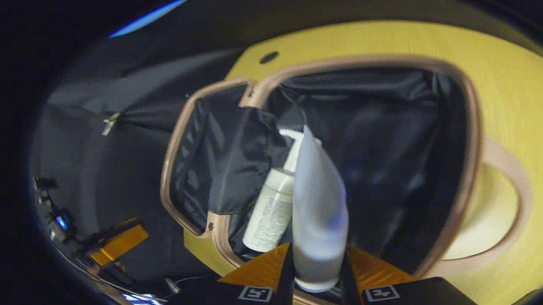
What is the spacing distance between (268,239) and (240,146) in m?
0.142

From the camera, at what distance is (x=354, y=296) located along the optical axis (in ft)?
0.172

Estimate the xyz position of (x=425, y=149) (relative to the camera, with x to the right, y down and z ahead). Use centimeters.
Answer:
(16.1, -1.4, 14.5)

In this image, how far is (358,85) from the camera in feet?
0.604

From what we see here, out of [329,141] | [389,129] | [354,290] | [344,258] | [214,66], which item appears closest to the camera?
[354,290]

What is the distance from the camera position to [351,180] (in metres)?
0.200

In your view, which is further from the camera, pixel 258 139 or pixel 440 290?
pixel 258 139

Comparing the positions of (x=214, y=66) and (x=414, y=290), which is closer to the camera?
(x=414, y=290)

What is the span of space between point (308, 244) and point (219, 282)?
60 millimetres

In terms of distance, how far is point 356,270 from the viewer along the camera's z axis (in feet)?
0.255

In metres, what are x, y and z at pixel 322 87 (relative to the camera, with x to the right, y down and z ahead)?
(0.058, -0.096, 0.211)

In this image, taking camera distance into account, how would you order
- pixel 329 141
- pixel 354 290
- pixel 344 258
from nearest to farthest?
pixel 354 290, pixel 344 258, pixel 329 141

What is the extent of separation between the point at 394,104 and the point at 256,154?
190 millimetres

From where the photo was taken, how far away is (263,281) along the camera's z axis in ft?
0.248

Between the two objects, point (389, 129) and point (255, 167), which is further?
point (255, 167)

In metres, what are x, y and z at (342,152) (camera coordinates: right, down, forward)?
(0.087, -0.001, 0.215)

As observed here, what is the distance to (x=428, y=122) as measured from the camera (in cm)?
14.6

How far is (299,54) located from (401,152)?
1.012 ft

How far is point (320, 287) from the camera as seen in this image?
0.297ft

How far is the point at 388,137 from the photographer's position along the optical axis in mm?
178

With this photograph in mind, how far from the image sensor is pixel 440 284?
0.103ft

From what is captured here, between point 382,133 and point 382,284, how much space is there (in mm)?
181

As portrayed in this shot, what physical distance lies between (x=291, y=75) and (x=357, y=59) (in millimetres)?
87
